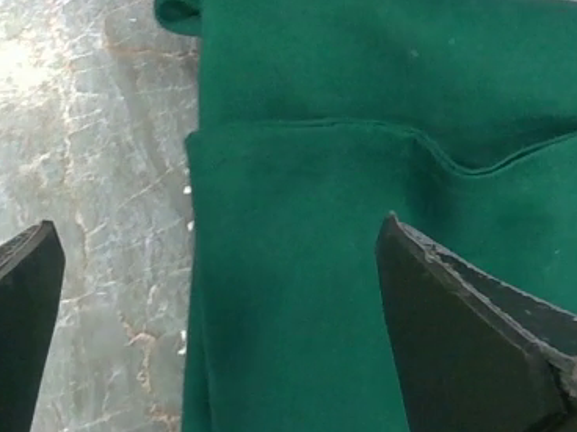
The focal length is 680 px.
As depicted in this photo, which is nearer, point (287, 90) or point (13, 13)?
point (287, 90)

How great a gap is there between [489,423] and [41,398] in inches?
7.63

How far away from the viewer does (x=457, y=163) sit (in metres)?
0.214

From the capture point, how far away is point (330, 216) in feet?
0.664

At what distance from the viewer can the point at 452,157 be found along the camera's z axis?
0.212 metres

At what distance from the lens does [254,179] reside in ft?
0.630

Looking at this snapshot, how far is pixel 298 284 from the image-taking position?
20.3 cm

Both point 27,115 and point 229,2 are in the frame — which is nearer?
point 229,2

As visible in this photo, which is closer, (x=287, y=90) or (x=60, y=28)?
(x=287, y=90)

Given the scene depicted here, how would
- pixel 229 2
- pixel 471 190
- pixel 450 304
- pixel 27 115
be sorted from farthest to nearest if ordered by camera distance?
pixel 27 115, pixel 471 190, pixel 229 2, pixel 450 304

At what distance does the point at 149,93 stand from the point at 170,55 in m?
0.017

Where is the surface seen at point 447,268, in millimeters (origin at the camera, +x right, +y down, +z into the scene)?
(26, 8, 116)

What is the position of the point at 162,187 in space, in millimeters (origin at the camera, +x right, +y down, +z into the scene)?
(-48, -11, 255)

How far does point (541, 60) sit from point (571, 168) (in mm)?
36

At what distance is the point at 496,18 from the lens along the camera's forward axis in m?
0.214

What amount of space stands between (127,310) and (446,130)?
0.131m

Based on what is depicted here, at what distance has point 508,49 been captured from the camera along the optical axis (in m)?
0.212

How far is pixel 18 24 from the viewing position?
23.6 cm

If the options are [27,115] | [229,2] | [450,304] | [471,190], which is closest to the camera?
[450,304]

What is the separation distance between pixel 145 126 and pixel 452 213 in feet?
0.379

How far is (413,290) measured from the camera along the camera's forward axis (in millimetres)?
127

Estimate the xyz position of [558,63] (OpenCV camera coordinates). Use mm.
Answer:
(86, -49, 221)

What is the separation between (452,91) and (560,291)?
7.7 centimetres
